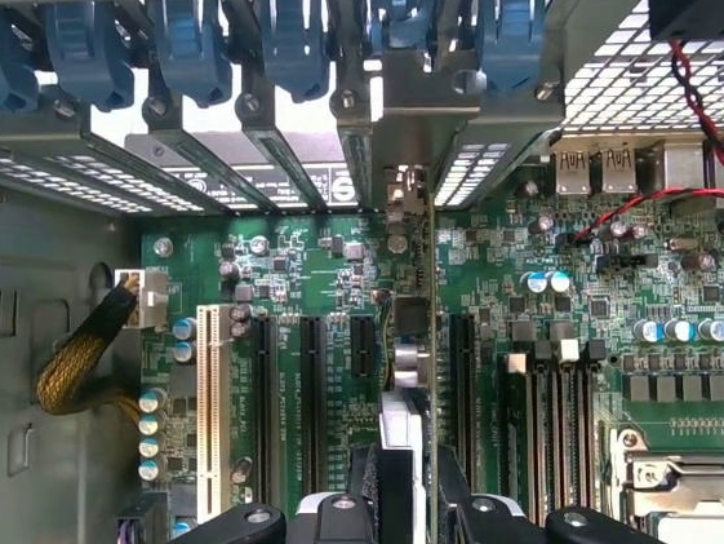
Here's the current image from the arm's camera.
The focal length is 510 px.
I need to know which is nearer the camera, point (x=160, y=531) or point (x=110, y=180).
point (x=110, y=180)

The green motherboard near (x=298, y=246) is how far from point (x=160, y=531) in cm? Leave out the unit.
13.0

i need the depth for point (x=87, y=516)
(Unit: cm) Leave out the unit.
18.9

Can you estimate how far point (x=107, y=272) is from point (x=685, y=190) in cm? Leave out the unit.
21.6

Along the camera's depth axis, how much farther is point (x=562, y=224) than point (x=685, y=190) in cm? Leave out the unit.
4.6

